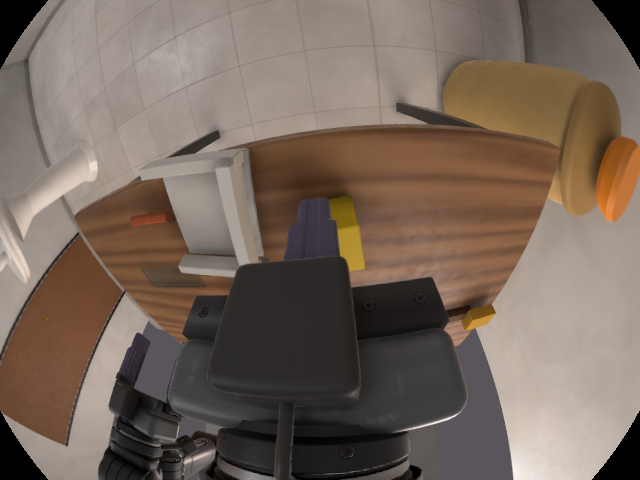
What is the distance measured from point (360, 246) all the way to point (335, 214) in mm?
44

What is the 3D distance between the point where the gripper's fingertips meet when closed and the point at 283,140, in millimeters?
119

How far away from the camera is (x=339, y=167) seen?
0.24 metres

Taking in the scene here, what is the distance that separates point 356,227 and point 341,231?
0.01 m

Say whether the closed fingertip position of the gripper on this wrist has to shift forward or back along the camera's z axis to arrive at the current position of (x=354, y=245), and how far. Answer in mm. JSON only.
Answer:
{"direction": "forward", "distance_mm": 71}

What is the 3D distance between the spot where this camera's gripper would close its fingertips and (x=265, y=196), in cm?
13.0

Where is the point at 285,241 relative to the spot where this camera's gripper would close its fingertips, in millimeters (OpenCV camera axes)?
(-47, 21, 152)

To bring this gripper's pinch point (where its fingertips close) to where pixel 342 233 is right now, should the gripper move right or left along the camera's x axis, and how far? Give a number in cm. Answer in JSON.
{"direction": "right", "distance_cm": 2.5}

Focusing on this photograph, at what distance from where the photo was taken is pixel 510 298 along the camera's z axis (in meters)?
1.10

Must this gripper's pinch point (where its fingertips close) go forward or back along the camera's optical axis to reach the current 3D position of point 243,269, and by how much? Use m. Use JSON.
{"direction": "back", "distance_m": 0.100}

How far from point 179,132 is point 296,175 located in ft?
3.52

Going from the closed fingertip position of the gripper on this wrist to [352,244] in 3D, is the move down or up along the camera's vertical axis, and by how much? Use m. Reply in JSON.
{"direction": "down", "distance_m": 0.023}

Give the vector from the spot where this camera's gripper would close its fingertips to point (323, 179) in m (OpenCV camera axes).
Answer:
(0.007, -0.053, 0.092)

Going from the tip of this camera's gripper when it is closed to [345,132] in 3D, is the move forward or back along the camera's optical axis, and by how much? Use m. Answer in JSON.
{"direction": "forward", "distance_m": 0.060}

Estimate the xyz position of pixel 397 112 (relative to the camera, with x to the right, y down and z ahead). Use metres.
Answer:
(0.361, -0.594, 0.854)

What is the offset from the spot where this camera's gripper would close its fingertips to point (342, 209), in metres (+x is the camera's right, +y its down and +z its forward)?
(0.027, -0.015, 0.083)

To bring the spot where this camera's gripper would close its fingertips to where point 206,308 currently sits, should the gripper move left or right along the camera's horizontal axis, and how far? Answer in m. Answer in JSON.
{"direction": "left", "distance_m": 0.042}

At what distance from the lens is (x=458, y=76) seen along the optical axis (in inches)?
24.21

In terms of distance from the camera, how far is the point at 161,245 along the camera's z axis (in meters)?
0.32

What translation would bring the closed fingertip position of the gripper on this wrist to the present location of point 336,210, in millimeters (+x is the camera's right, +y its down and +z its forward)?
(21, -14, 84)
